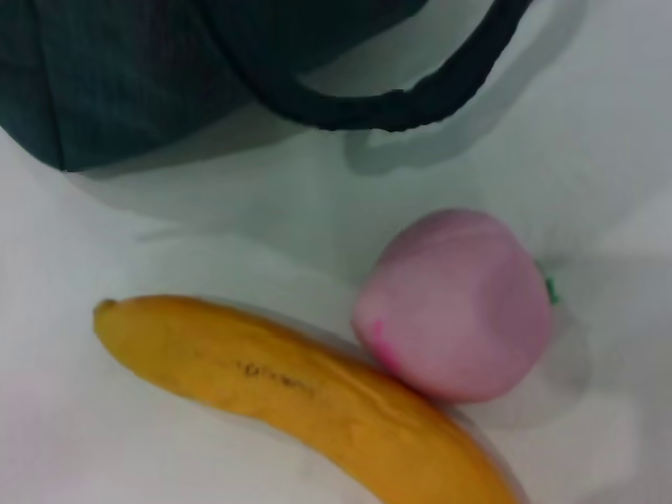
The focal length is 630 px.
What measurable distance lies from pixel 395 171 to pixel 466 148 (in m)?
0.029

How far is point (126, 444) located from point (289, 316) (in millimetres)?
83

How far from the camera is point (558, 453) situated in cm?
23.5

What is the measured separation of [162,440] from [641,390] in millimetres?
184

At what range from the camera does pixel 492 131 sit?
0.251m

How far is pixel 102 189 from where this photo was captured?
265mm

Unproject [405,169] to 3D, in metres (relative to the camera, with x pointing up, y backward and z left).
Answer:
(0.034, -0.253, -0.025)

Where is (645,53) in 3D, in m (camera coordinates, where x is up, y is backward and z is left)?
(0.078, -0.250, -0.118)

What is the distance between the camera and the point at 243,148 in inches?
10.29

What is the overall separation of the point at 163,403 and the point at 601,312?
173 millimetres

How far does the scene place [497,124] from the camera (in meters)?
0.251

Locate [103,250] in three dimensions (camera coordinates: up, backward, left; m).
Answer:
(0.001, -0.263, 0.098)

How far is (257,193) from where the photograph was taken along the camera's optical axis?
0.258 meters

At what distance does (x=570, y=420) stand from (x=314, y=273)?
4.34 inches

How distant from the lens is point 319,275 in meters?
0.252

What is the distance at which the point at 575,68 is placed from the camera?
0.820 feet

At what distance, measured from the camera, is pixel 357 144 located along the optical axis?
25.7 centimetres

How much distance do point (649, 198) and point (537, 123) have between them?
2.00 inches
